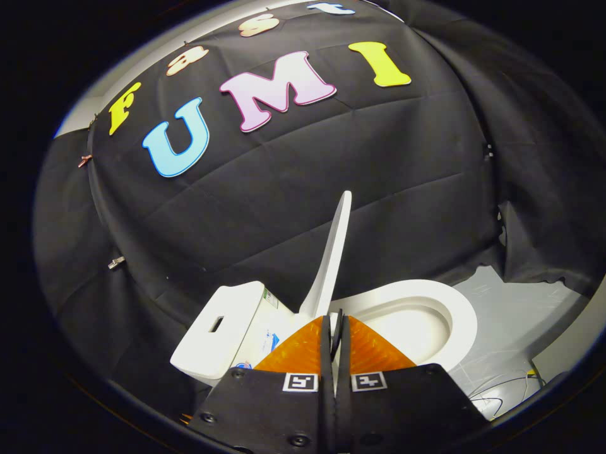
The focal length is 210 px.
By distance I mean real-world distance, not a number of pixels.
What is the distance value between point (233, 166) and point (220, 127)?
0.189 metres

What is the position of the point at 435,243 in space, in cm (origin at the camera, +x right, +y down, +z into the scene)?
(57.2, 8.0, 76.2)

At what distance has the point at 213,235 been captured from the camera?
76.5 centimetres

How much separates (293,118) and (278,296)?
805 millimetres

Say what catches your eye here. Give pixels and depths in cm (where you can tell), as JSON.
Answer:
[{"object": "toilet lid", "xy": [330, 251]}, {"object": "seat", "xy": [430, 302], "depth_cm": 40.6}]

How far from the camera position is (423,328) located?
16.67 inches

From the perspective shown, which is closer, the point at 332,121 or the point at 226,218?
the point at 332,121

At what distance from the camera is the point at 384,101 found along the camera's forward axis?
58.0 cm

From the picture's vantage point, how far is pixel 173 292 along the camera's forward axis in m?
0.865

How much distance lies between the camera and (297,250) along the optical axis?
779mm

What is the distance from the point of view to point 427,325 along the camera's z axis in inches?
16.51

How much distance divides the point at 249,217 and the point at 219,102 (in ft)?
1.757

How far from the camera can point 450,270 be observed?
2.658ft

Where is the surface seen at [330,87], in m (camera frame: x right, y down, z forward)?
(0.070, -0.572, 0.570)

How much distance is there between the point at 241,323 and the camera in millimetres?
408

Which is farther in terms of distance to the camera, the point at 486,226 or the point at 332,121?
the point at 486,226

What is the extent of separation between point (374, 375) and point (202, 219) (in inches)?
31.94
